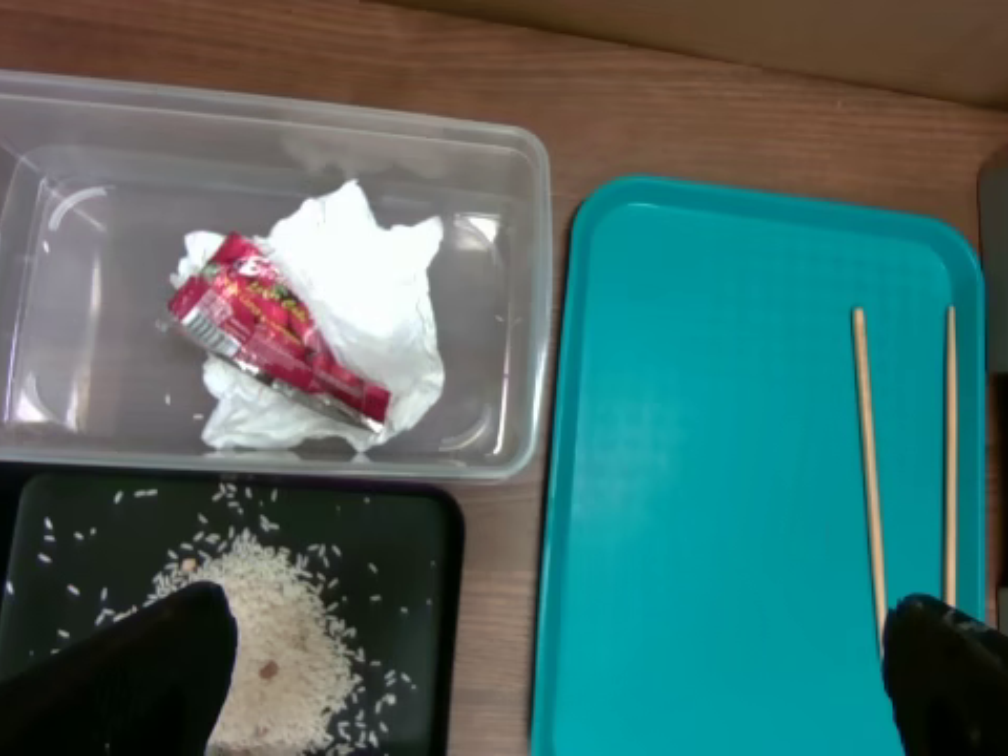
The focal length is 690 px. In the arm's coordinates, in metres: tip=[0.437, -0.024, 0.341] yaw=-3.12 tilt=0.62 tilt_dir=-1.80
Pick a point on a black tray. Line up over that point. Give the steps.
Black tray: pixel (395, 523)
Where the gripper would land: (465, 509)
Offset right in the picture ≈ -0.043 m
Offset up in the picture ≈ -0.008 m
Picture right, in the arm's axes = (cos(yaw), sin(yaw)) = (cos(-3.12), sin(-3.12)) = (-1.000, -0.022)
Picture up, in the arm's axes = (-sin(yaw), cos(yaw)) = (0.022, -1.000)
Move = offset right × picture right + offset up × picture up = -0.043 × (-1.000, -0.022) + (-0.008) × (0.022, -1.000) = (0.043, 0.009) m
New position = tip + move = (0.437, -0.024) + (0.043, 0.009) = (0.480, -0.015) m
Length of the move = √(0.043² + 0.009²) = 0.044 m
Lined up to begin with (within 0.02 m)? 0.044 ≥ 0.02, so no
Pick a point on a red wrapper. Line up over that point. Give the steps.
Red wrapper: pixel (236, 311)
Where the gripper would land: (465, 509)
Offset right in the picture ≈ -0.132 m
Offset up in the picture ≈ 0.111 m
Picture right, in the arm's axes = (cos(yaw), sin(yaw)) = (cos(-3.12), sin(-3.12)) = (-1.000, -0.022)
Picture up, in the arm's axes = (-sin(yaw), cos(yaw)) = (0.022, -1.000)
Move = offset right × picture right + offset up × picture up = -0.132 × (-1.000, -0.022) + 0.111 × (0.022, -1.000) = (0.134, -0.108) m
New position = tip + move = (0.437, -0.024) + (0.134, -0.108) = (0.571, -0.132) m
Length of the move = √(0.134² + (-0.108)²) = 0.172 m
Lined up to begin with (within 0.02 m)? 0.172 ≥ 0.02, so no
